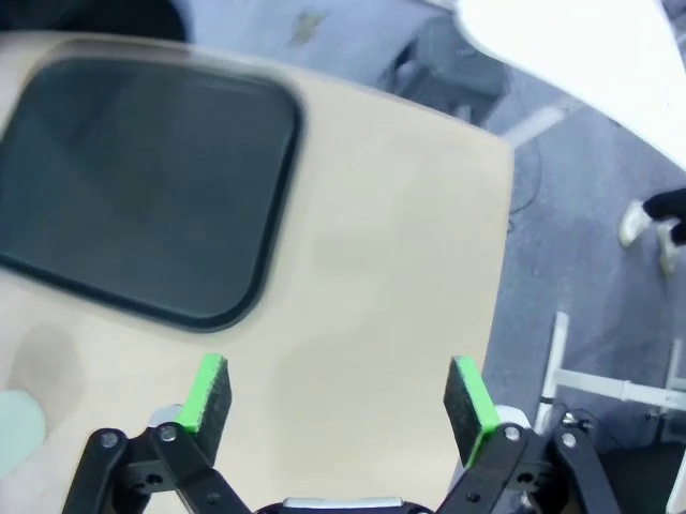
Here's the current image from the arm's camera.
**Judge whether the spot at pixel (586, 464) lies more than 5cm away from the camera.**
Yep

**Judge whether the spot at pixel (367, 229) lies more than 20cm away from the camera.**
Yep

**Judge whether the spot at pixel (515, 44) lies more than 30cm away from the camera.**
Yep

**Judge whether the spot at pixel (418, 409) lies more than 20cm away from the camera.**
Yep

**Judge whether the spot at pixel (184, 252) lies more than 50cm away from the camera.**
Nope

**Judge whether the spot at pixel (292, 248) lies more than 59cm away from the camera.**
Nope

